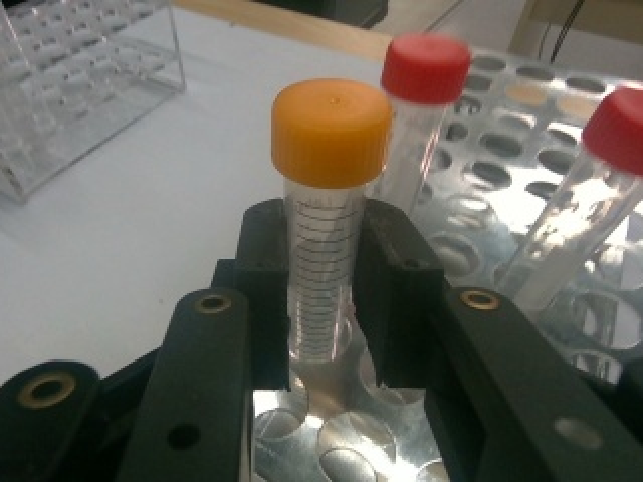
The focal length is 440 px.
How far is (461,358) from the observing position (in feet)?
0.220

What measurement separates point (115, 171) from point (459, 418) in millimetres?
268

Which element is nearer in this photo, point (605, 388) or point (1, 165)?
point (605, 388)

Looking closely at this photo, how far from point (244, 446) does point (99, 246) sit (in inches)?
8.63

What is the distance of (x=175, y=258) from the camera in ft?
0.762

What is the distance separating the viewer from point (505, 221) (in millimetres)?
158

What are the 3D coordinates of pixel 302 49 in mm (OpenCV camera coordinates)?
(-18, -176, 400)

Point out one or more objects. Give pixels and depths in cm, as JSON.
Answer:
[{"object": "metal rack", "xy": [507, 151], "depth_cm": 18.6}, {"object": "orange-capped tube", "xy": [332, 129], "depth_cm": 6.9}]

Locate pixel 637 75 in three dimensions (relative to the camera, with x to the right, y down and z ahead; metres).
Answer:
(1.251, -0.659, 1.821)

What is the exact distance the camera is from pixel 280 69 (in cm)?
37.4

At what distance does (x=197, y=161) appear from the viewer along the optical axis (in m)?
0.286

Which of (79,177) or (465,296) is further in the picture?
(79,177)

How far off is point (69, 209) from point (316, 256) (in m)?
0.223

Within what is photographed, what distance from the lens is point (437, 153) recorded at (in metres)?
0.184

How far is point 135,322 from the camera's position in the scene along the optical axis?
0.205 metres

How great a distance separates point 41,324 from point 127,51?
0.206 metres

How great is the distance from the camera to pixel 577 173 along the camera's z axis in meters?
0.107

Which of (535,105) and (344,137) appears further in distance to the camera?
(535,105)
